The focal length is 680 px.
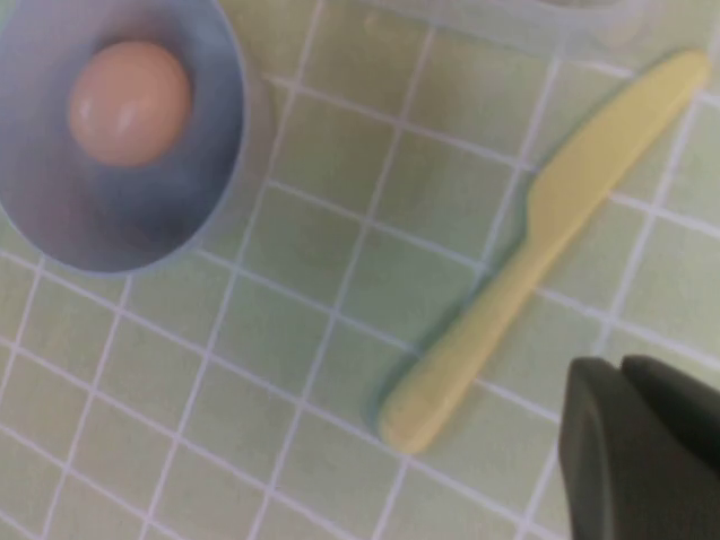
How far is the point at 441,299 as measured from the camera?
10.45 inches

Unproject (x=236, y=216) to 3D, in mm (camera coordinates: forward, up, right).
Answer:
(278, 22, -50)

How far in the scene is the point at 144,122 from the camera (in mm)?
267

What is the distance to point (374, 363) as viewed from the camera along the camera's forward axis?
275mm

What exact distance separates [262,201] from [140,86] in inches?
2.57

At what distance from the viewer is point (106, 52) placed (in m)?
0.27

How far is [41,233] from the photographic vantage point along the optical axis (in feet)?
0.91

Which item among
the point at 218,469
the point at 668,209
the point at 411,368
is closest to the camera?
the point at 668,209

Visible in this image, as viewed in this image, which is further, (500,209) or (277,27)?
(277,27)

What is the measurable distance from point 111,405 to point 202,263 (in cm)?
8.2

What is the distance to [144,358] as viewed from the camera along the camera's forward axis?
310 mm

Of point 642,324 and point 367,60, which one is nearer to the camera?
point 642,324

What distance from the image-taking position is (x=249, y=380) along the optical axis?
0.962ft

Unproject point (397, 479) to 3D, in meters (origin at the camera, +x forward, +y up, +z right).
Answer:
(0.271, -0.083, 0.015)

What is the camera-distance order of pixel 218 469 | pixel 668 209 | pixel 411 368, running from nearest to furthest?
1. pixel 668 209
2. pixel 411 368
3. pixel 218 469

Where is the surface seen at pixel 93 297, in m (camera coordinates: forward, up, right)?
(0.319, -0.013, -0.125)

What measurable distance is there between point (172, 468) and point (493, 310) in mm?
161

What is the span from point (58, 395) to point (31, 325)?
1.45 inches

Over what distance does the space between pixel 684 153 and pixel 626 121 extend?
2.2 centimetres

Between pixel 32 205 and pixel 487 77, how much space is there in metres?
0.19

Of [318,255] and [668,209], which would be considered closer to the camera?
[668,209]

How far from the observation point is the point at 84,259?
271mm

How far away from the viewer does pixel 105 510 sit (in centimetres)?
31.7
